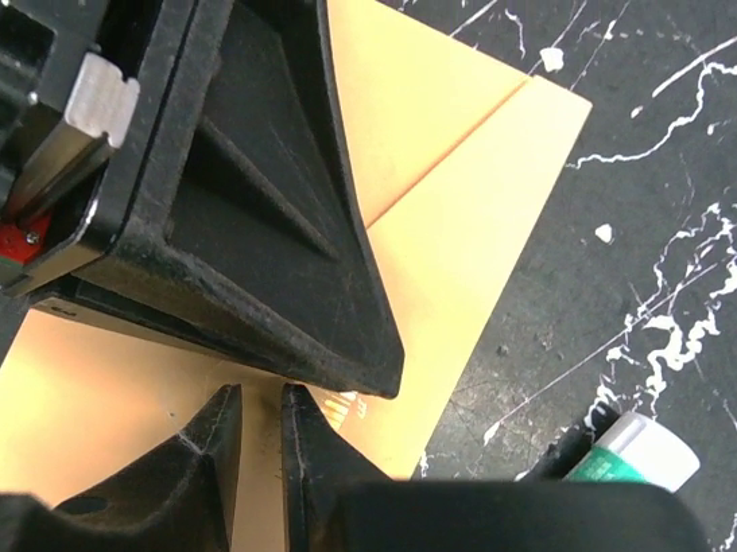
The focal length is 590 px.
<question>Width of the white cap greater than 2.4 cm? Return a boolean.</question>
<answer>false</answer>
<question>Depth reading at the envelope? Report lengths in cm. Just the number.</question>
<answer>15.5</answer>
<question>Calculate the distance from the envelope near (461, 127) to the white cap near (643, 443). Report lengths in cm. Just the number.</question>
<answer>9.1</answer>
